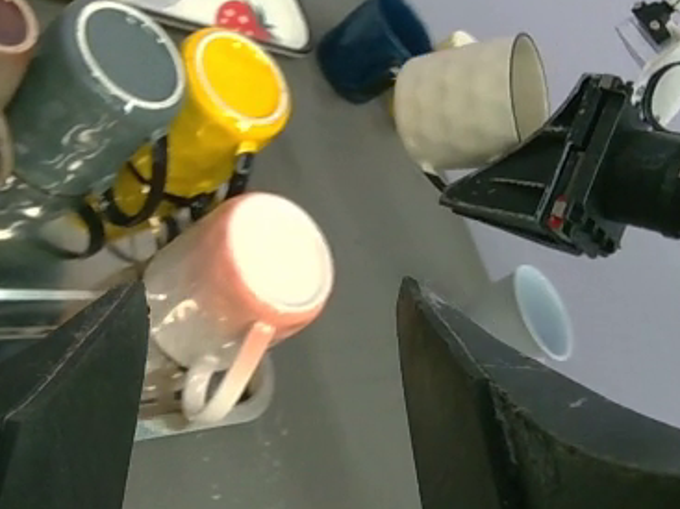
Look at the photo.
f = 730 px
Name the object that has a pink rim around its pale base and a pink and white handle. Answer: an upside-down mug
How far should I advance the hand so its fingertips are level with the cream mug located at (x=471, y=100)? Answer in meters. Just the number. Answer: 0.276
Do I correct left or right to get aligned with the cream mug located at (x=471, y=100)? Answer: right
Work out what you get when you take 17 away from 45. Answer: 28
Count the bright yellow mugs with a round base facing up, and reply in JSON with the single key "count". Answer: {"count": 1}
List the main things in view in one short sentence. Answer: Several mugs in different colours, a rack, a black robot gripper and a tray with a strawberry design are on or above a grey surface.
